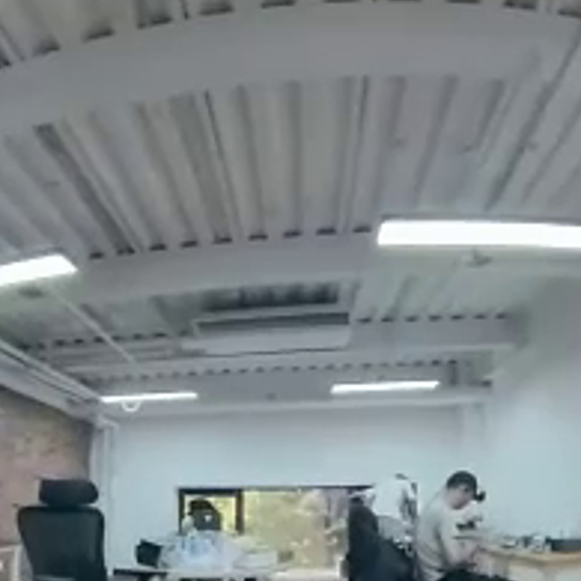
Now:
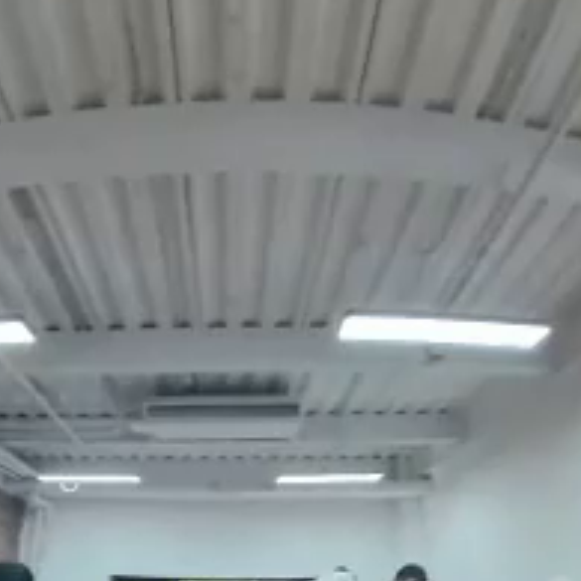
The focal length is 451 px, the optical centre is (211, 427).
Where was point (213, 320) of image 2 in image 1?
[253, 233]
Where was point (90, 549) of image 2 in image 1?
[157, 464]
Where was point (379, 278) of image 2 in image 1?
[421, 178]
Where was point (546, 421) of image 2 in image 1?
out of view
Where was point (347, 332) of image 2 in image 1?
[387, 238]
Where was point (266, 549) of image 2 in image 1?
[327, 457]
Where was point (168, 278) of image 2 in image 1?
[203, 195]
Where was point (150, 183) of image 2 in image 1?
[170, 104]
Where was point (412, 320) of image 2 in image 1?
[454, 223]
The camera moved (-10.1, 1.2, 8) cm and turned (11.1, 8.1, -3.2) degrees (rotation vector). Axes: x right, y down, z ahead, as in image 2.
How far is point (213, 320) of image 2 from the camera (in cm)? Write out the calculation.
Match in image 1: (253, 233)
Lens distortion: too large to triangulate
Depth ≈ 315.8 cm
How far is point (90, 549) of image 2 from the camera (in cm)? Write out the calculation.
Match in image 1: (157, 464)
Lens distortion: small
Without the rotation = (157, 464) rotated by (-11.1, -8.1, 3.2) degrees = (83, 552)
Disparity in x = 83 − 90 = -7 px, too small to triangulate
Depth ≈ 553.7 cm
